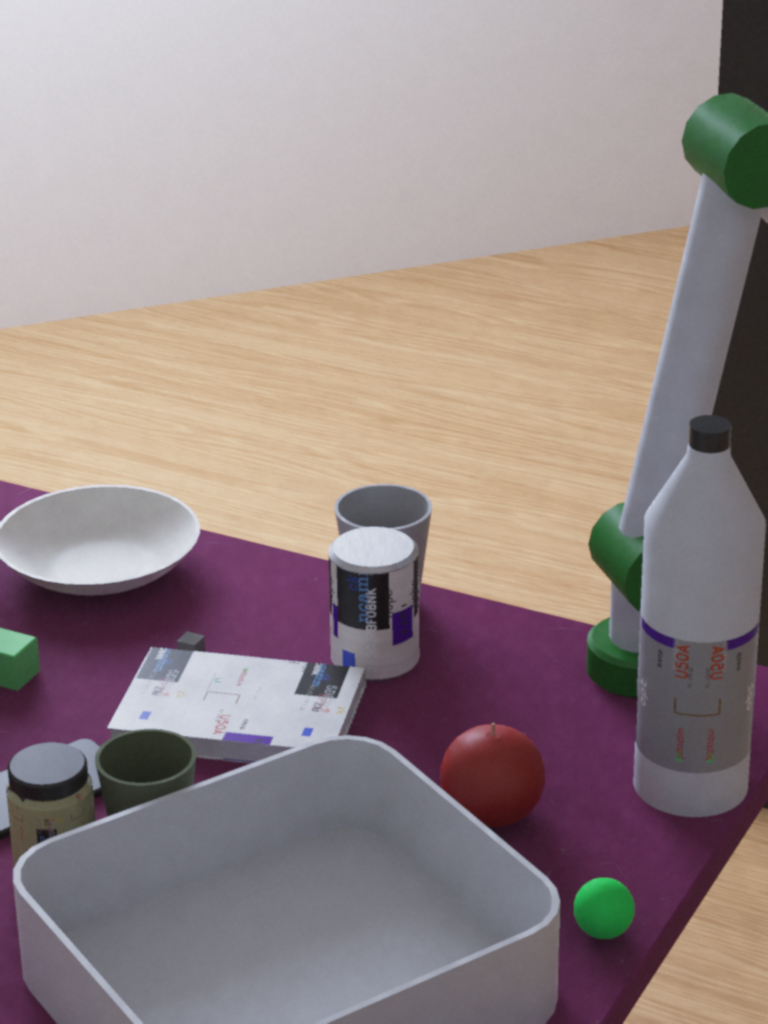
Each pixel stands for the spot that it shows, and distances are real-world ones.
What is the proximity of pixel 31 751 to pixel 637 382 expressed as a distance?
9.771ft

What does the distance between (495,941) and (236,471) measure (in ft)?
8.707

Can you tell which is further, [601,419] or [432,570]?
[601,419]

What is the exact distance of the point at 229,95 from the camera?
4.860m

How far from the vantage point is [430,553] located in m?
4.107

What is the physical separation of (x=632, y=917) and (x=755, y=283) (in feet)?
4.912

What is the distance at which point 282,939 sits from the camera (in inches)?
69.74

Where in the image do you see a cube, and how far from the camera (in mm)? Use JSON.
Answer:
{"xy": [191, 642], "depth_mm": 2101}

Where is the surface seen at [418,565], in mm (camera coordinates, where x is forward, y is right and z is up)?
(2056, 28, -44)

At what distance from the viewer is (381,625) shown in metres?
2.045

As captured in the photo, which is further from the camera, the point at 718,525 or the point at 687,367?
the point at 687,367

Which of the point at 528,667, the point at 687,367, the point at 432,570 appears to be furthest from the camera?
the point at 432,570

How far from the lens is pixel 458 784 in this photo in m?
1.859

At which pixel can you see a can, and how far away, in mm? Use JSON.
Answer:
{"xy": [374, 602], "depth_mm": 2034}

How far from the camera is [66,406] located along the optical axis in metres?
4.609

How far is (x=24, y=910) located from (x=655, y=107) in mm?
3755

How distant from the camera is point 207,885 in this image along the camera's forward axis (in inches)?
71.96

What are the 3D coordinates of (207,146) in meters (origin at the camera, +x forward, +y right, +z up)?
(4.892, -0.345, 0.714)

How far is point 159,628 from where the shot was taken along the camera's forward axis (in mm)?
2154
